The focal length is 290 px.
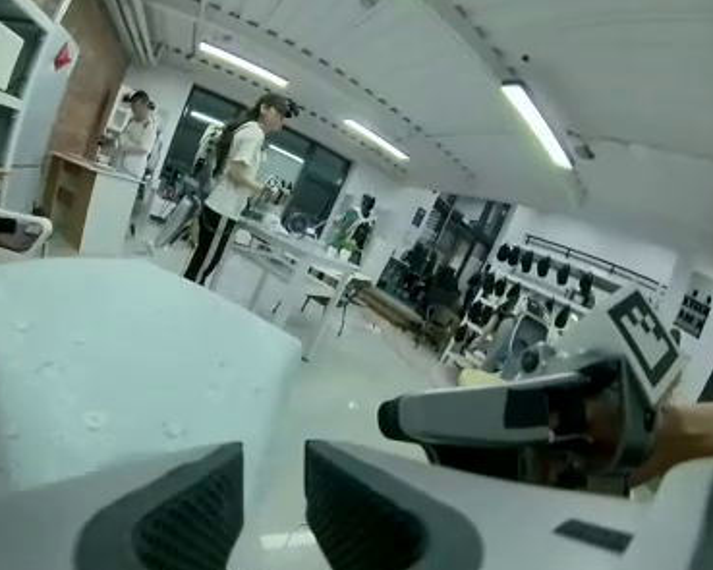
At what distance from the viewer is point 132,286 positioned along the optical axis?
443mm

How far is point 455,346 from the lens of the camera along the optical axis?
405.3 cm

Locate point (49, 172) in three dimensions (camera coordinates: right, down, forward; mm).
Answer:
(-2985, -1256, 1787)

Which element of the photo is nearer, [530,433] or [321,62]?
[530,433]

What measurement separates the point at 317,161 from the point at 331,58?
5.663ft

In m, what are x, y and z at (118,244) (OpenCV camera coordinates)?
(-2.147, -0.422, 2.076)

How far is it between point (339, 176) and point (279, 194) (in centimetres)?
340.6

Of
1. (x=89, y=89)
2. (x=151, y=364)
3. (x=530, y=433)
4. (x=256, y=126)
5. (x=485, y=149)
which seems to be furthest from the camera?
(x=485, y=149)

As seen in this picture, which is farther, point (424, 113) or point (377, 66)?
point (424, 113)

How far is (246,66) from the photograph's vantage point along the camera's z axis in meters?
2.960

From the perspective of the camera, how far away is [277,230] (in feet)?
5.915

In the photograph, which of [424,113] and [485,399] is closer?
[485,399]

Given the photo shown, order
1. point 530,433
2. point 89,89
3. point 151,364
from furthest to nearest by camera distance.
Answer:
1. point 89,89
2. point 151,364
3. point 530,433

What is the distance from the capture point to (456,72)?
2.564 metres

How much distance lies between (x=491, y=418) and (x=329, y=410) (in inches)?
66.16

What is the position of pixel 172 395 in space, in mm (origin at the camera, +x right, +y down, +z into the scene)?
(-206, 130, 274)

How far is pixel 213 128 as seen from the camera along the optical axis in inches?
54.95

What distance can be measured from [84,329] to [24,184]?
1844 millimetres

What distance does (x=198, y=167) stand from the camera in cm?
140.9

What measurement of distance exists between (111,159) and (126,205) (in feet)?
2.326

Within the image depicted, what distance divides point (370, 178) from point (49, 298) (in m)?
4.997

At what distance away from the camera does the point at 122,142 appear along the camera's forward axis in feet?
6.732

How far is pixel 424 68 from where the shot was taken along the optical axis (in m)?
2.699
